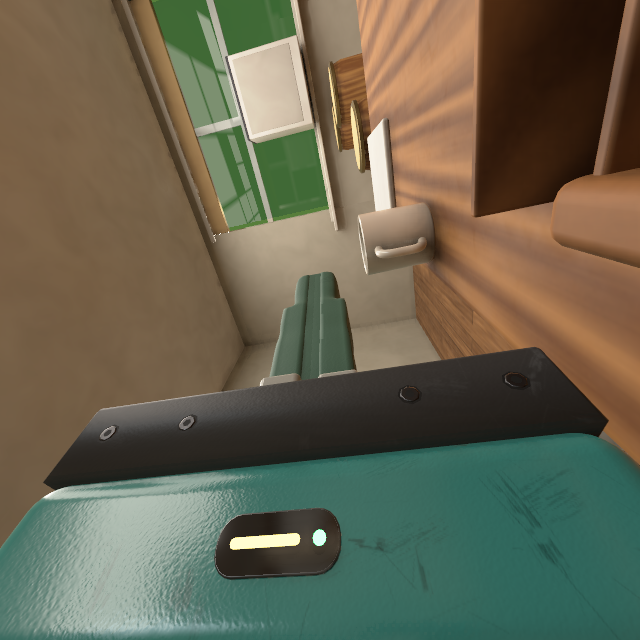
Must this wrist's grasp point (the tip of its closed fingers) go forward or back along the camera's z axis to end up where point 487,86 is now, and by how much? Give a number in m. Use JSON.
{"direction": "back", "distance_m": 0.090}

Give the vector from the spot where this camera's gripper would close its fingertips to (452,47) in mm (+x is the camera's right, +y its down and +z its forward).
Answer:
(117, -224, 96)

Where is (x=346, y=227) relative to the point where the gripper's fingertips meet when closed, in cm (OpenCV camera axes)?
(34.3, -118.0, 347.8)

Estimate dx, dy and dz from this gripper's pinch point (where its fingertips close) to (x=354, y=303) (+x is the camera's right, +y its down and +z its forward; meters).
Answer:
(0.504, -0.225, 3.946)

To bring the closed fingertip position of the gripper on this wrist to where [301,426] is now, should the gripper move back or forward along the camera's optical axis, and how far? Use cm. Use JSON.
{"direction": "back", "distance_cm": 9.4}

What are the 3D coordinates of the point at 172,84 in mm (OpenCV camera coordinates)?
(-1612, -2574, 3067)

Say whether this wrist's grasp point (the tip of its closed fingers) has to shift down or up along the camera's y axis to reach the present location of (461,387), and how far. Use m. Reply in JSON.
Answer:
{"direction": "down", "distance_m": 0.030}

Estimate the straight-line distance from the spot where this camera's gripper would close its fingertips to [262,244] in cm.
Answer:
383.3

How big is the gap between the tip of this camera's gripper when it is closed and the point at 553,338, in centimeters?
15.8

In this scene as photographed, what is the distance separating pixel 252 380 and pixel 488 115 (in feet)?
12.35

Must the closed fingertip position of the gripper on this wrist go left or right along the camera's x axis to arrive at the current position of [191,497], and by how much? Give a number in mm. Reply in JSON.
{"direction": "left", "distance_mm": 22}

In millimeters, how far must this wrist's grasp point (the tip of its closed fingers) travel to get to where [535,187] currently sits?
99

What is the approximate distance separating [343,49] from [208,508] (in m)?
3.97

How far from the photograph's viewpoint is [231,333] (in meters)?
4.12

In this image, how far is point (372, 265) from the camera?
1.307 ft

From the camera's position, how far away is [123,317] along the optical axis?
226.3 centimetres

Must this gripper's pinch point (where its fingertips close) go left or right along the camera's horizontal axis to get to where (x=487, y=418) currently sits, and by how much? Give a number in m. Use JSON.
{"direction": "right", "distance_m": 0.031}

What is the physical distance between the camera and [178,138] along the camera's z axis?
3271mm

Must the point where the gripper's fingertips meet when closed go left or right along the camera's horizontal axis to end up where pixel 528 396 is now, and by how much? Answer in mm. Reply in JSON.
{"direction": "right", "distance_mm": 39}

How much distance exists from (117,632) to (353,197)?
3.79 metres
